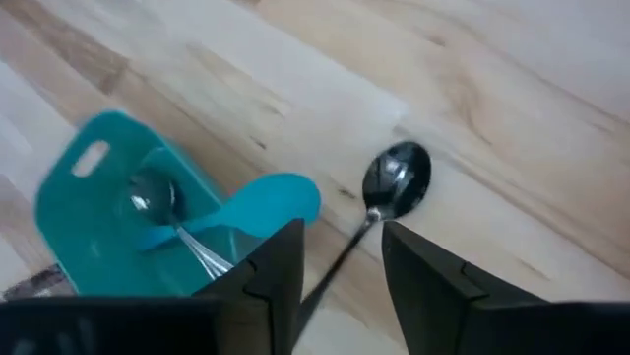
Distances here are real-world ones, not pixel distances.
Operator: distance the point at x=549, y=258 and the point at x=302, y=170
Robot: 16.2 cm
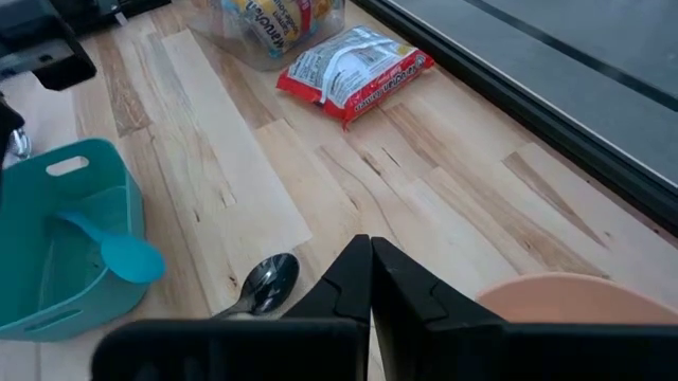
Operator: distance the point at x=586, y=295 and the point at x=513, y=265
Robot: 8.3 cm
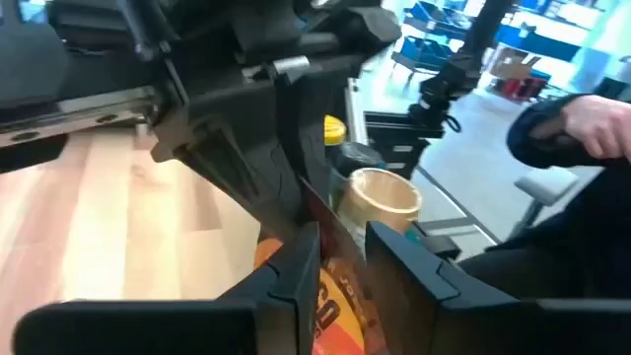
Operator: distance the point at x=402, y=153 and the point at x=435, y=144
Robot: 239.2 cm
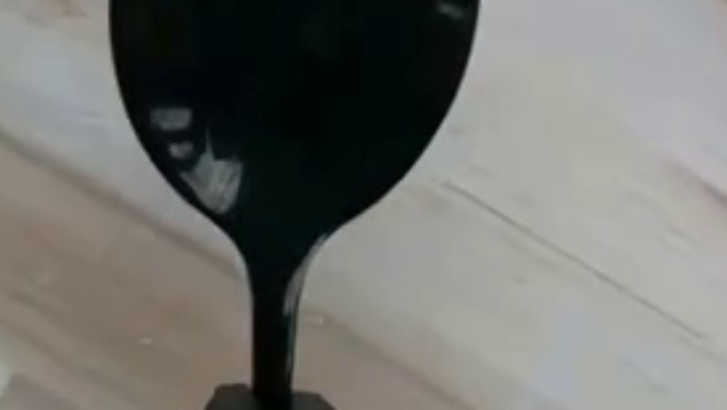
Operator: distance the point at x=342, y=165 and the point at x=506, y=347
Robot: 6.5 cm
